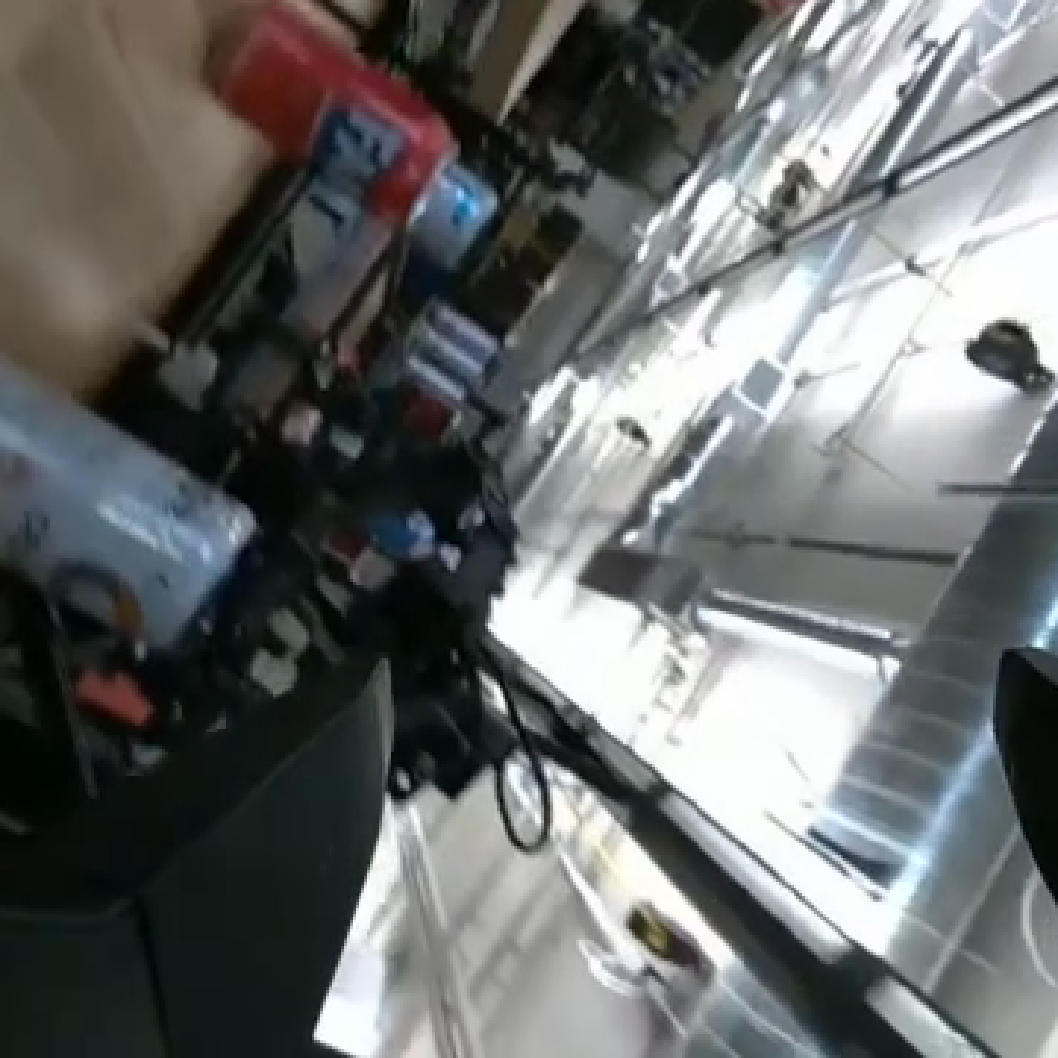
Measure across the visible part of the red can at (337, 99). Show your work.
True span ~ 6.0 cm
Edges: (295, 160), (363, 63)
Span in pixels = sqrt((363 - 295)**2 + (160 - 63)**2) = 118 px
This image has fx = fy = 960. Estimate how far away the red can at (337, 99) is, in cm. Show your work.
Depth = focal length * true span / span in pixels = 960 * 6.0 / 118 = 48.8 cm
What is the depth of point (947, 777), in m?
2.264
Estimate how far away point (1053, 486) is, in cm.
242.7
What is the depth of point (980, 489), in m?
3.211
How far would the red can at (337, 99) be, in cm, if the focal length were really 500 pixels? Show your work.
Depth = focal length * true span / span in pixels = 500 * 6.0 / 118 = 25.4 cm
